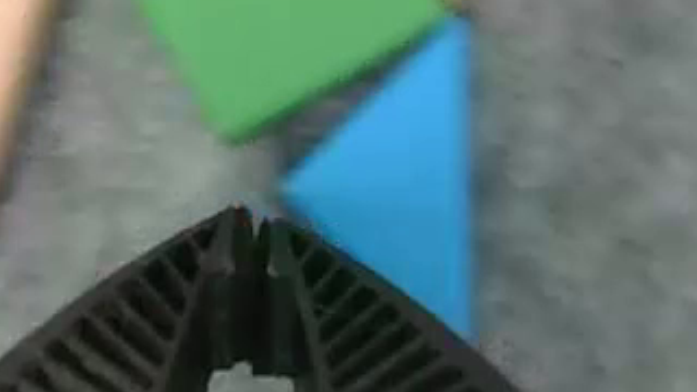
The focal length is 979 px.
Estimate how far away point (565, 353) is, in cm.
13.7
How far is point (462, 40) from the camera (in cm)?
13.2
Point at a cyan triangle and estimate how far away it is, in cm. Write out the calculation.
Location: (395, 184)
Edges: (284, 181), (469, 177)
Apparent size = √((469 − 284)² + (181 − 177)²) = 185 px
True size ≈ 2.5 cm
Distance = focal length × true size / apparent size = 979 × 2.5 / 185 = 13.2 cm
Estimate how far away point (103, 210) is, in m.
0.135
